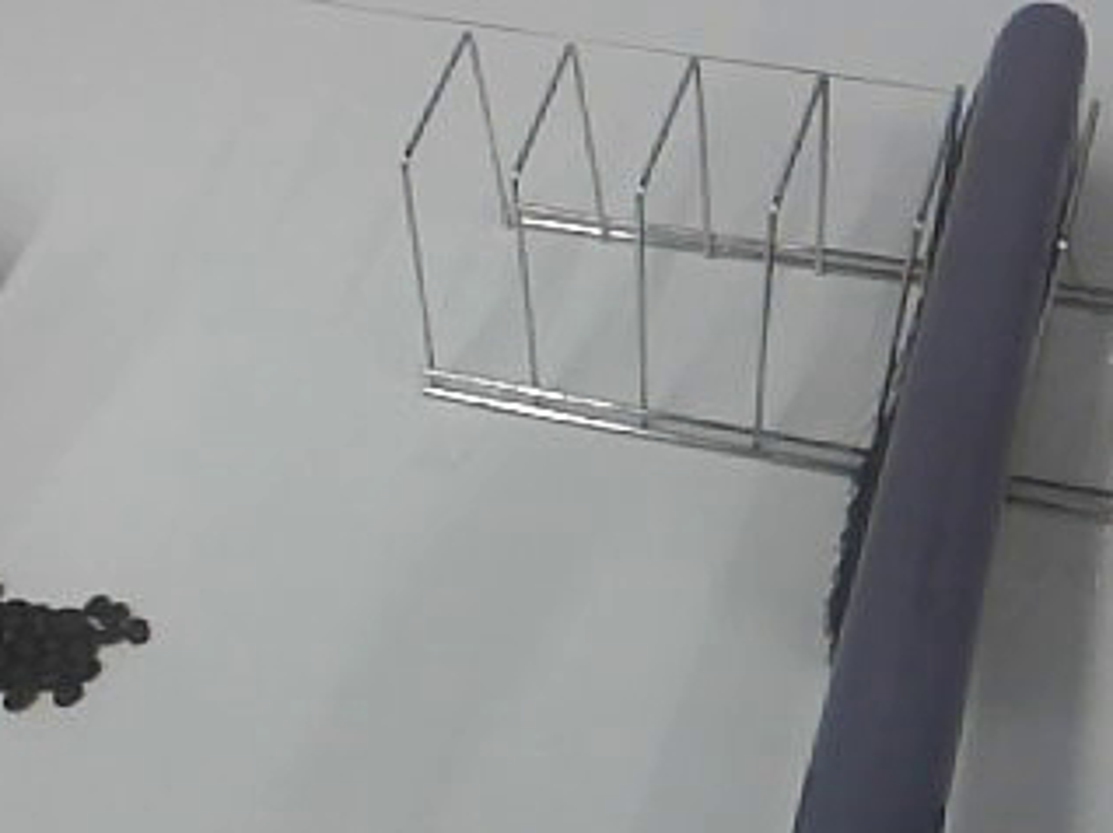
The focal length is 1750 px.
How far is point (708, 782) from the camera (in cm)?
50.2
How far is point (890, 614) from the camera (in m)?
0.379
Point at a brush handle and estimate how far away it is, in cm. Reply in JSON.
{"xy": [869, 817], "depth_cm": 35.1}
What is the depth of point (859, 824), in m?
0.351
